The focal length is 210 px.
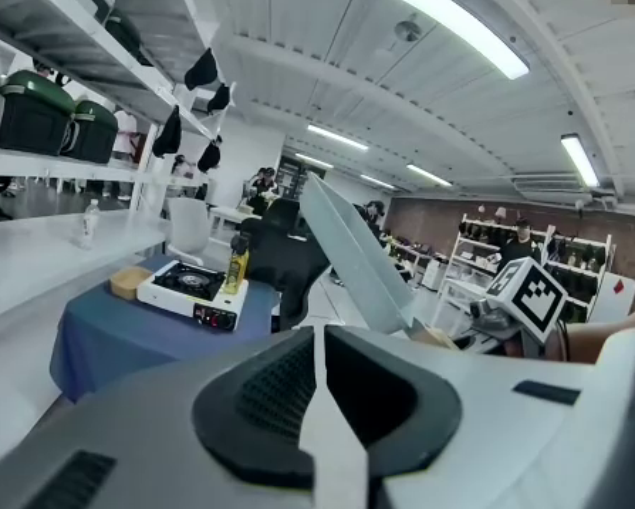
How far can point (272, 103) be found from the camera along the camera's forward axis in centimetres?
347.9

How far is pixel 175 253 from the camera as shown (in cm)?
128.8

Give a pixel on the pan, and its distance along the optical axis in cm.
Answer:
(354, 253), 20.7 cm

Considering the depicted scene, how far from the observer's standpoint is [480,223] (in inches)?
144.32

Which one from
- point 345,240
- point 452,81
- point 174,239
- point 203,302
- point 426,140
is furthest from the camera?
point 426,140

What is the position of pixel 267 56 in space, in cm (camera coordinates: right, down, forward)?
(-60.9, -235.4, 186.9)

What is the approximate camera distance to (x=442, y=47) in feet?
3.968

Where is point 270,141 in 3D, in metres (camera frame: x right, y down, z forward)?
(-1.080, -2.548, 4.364)

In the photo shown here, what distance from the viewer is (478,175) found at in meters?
3.579

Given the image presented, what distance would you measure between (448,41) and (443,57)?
0.218 m

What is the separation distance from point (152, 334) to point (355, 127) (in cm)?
425.8

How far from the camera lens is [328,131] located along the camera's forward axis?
3.301m

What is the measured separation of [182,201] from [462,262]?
474.9 cm

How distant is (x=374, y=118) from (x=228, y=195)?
3608 mm

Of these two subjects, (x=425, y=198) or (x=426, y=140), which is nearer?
(x=426, y=140)

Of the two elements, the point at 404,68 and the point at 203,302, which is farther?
the point at 404,68

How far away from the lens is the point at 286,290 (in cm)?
119.4

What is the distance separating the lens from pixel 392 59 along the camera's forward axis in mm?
1605
